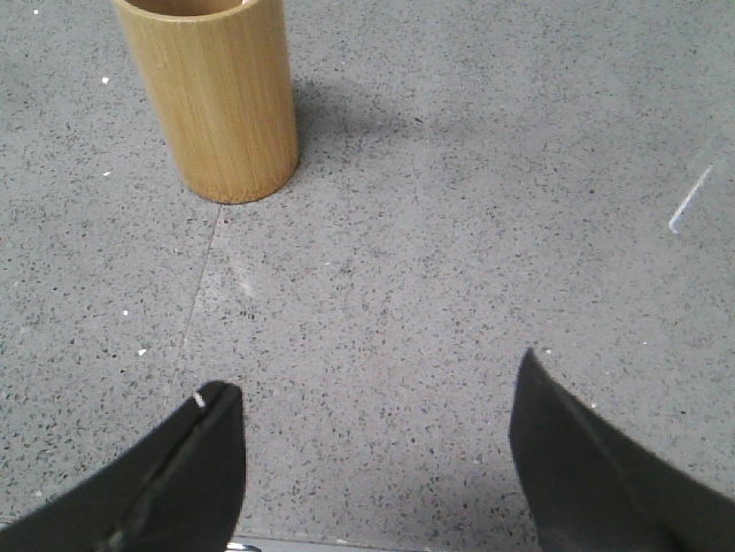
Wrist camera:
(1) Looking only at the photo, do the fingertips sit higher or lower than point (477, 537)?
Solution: higher
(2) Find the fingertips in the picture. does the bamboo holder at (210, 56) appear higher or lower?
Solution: higher
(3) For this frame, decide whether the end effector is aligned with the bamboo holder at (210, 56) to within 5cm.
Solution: no
